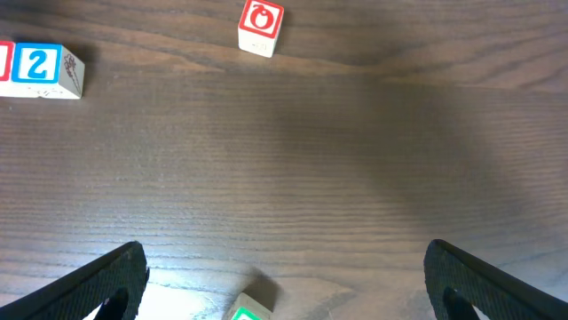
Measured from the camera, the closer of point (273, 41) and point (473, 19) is point (273, 41).
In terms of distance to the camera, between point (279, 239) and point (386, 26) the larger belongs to point (386, 26).
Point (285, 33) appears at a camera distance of ten inches.
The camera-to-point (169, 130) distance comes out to nine inches.
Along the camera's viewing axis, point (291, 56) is ten inches out.
